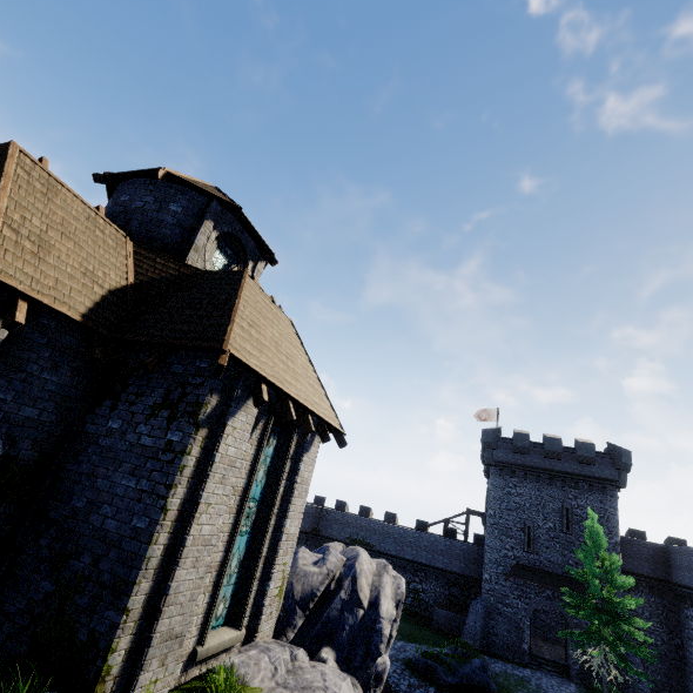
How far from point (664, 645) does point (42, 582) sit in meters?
41.0

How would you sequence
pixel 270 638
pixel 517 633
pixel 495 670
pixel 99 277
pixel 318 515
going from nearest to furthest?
pixel 99 277, pixel 270 638, pixel 495 670, pixel 517 633, pixel 318 515

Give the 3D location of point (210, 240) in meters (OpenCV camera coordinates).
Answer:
(-4.43, -3.48, 12.36)

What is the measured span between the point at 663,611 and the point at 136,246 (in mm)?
42791

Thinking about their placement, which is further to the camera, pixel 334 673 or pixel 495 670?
pixel 495 670

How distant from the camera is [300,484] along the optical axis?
10.9m

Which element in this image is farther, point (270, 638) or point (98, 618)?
point (270, 638)

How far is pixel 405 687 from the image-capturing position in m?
18.9

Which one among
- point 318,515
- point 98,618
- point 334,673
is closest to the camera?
point 98,618

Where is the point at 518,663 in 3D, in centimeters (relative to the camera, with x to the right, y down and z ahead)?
(1277, 2342, 2797)

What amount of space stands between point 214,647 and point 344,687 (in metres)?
3.16

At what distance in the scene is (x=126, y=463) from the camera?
730 centimetres

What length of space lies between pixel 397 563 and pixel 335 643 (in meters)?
28.9

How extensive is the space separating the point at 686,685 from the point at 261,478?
124 feet

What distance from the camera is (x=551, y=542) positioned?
101 ft

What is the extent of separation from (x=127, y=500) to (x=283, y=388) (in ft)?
12.1

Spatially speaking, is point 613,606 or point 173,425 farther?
point 613,606

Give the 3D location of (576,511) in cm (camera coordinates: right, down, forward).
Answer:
(1915, 1373, 3111)

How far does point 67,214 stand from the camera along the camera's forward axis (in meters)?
8.57

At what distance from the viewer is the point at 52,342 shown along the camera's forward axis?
7563 mm

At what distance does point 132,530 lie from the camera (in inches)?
262

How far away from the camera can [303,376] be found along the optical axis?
11.5 m

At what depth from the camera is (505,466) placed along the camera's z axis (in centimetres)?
3398
